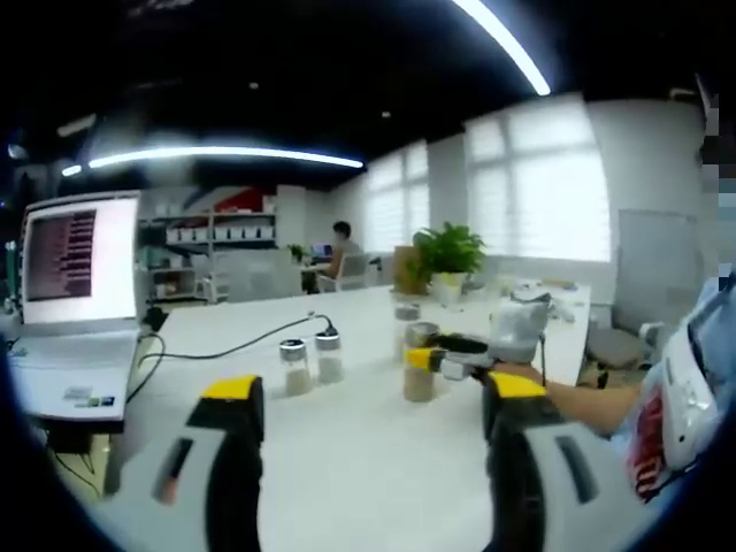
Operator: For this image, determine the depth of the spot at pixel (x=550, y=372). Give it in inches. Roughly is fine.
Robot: The depth is 14 in.
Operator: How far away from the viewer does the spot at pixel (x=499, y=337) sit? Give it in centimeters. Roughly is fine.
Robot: 26 cm, roughly.
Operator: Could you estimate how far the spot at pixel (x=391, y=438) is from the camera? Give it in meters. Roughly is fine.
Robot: 0.26 m or so.
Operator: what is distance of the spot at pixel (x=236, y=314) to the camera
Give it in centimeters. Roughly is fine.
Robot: That's 82 cm.
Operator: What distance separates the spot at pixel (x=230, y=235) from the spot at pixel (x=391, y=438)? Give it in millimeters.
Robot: Best guess: 5086 mm.
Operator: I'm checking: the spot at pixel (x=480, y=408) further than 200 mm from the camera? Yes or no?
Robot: yes
